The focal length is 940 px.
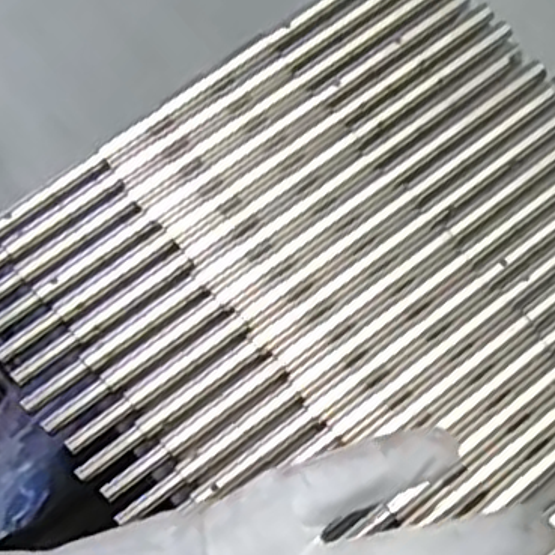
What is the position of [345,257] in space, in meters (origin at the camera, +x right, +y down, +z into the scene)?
(0.023, -0.006, 0.321)

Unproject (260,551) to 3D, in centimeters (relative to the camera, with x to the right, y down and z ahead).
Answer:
(-0.4, 7.0, 23.5)

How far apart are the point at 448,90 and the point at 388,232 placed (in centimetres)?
6.1

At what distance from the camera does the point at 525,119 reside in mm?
338

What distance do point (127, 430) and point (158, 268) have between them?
57 millimetres

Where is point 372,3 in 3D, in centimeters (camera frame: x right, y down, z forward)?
(3.6, -10.0, 36.2)

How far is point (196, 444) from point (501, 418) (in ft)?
0.322

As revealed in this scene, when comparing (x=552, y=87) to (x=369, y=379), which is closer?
(x=369, y=379)

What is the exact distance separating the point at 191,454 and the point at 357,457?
68 mm

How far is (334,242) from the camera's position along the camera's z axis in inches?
12.70

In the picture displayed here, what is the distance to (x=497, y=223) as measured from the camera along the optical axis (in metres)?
0.322

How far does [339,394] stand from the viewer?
30.1 cm

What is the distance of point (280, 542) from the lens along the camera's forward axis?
23.8 centimetres

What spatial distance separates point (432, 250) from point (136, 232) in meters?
0.101

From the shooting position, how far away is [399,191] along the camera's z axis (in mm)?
330

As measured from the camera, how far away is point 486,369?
0.983 feet

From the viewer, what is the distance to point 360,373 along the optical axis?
0.303 metres

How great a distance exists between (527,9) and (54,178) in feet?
0.598

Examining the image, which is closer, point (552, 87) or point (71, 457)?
point (71, 457)

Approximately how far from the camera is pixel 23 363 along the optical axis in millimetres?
316
